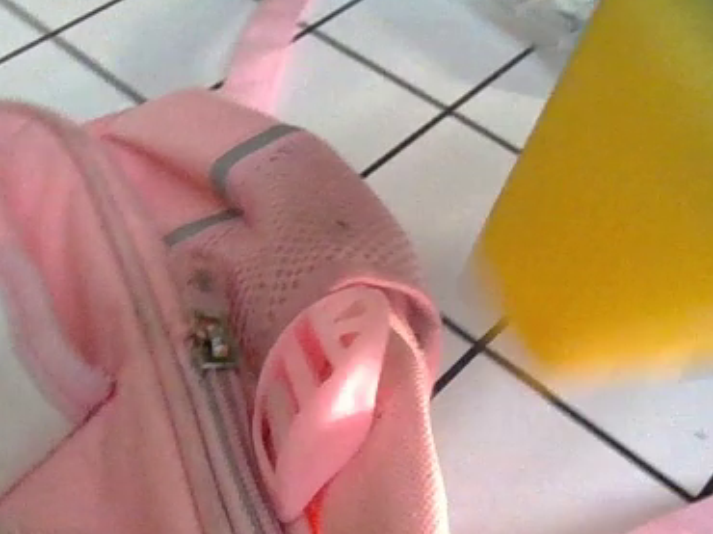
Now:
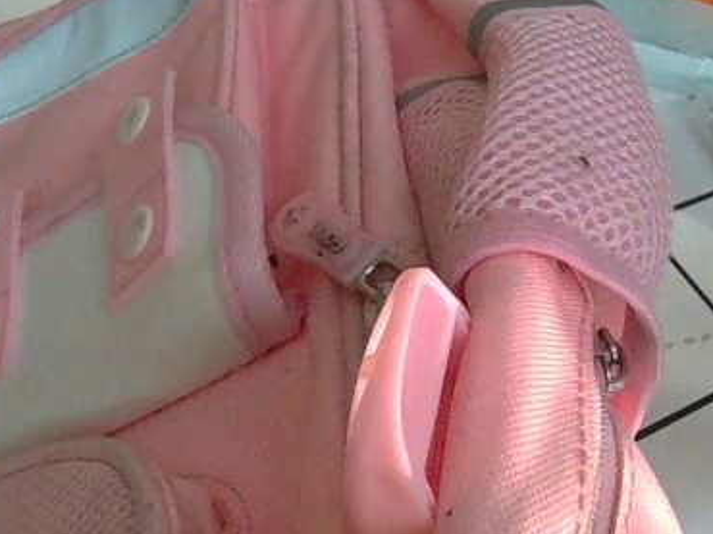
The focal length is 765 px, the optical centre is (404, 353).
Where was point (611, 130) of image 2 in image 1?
moved
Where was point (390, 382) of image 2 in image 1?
moved
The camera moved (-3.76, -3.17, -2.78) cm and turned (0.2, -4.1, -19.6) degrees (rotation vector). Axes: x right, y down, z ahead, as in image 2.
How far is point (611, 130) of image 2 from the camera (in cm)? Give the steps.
Same point in image 1: it moved, so can't triangulate
Depth ≈ 13.3 cm
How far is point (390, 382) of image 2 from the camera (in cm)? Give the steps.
Same point in image 1: it moved, so can't triangulate
Depth ≈ 9.1 cm
